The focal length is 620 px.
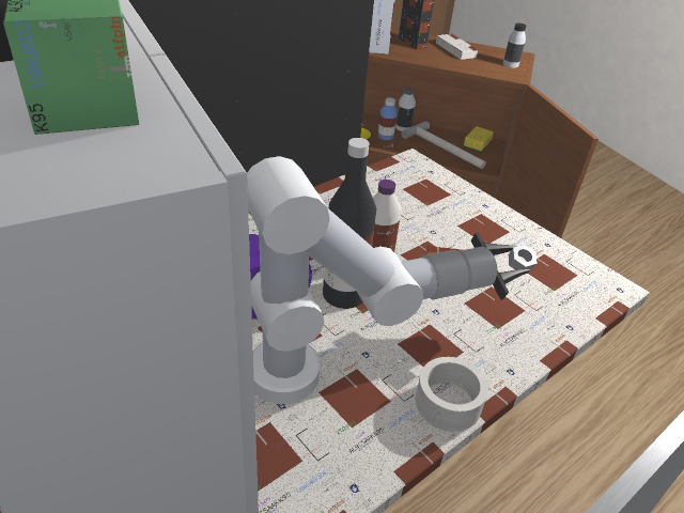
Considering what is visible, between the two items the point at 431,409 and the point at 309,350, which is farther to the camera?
the point at 309,350

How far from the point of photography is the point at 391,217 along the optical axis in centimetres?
107.7

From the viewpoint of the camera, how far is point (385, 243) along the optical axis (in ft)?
3.644

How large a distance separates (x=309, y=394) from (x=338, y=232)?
27.6 centimetres

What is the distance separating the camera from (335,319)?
103.8cm

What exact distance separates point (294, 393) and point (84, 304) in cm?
55.0

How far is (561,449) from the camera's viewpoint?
1.833 metres

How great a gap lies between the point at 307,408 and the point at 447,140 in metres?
1.313

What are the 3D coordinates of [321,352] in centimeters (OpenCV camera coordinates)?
(-3.3, 15.2, 97.9)

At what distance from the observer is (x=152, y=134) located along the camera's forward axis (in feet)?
1.302

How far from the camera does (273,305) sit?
2.614 feet

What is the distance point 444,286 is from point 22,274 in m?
0.664

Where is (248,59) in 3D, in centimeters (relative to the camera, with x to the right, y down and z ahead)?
(-19.7, -41.6, 129.8)

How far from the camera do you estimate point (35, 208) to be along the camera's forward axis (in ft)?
1.073

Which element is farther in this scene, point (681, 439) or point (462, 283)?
point (462, 283)

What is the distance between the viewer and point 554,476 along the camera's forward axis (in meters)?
1.763

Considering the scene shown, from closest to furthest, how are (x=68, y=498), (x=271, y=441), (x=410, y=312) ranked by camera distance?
(x=68, y=498) → (x=271, y=441) → (x=410, y=312)

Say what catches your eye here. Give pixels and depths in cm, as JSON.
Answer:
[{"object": "box", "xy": [72, 63], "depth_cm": 36.6}, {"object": "nut", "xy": [525, 253], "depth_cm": 99.9}]
